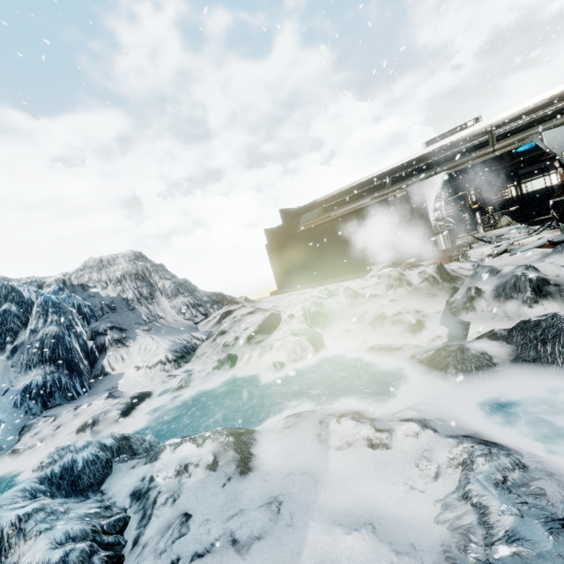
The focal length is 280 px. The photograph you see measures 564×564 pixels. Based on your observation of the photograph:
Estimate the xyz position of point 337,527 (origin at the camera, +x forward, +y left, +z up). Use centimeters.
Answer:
(243, -48, -211)

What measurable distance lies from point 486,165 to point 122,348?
62.5ft

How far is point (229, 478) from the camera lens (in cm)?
329

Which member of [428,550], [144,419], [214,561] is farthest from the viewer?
[144,419]

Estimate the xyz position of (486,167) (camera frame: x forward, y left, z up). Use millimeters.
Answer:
(14523, -10507, 5877)

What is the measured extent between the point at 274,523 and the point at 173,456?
1.76m

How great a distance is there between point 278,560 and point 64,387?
372 inches

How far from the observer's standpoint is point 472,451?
105 inches

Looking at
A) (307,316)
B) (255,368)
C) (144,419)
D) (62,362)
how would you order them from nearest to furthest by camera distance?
(144,419) < (255,368) < (307,316) < (62,362)

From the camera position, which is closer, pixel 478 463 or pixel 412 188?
pixel 478 463

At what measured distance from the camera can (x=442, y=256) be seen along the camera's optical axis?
9.83 metres

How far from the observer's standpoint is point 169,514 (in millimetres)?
2928

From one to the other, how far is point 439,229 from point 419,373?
7045mm

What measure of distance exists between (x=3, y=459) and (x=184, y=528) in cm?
613

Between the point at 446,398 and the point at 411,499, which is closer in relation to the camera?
the point at 411,499

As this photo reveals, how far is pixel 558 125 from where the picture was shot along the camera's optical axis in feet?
26.7

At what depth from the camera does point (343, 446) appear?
338 centimetres

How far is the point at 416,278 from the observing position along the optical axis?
7.60 meters

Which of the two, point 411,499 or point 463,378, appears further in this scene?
point 463,378

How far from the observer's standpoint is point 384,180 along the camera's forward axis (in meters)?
12.3

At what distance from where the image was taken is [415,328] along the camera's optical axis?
6.01 meters

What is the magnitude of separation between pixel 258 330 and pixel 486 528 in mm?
7278

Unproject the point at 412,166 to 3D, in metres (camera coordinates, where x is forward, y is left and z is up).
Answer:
(12.51, -5.80, 5.14)
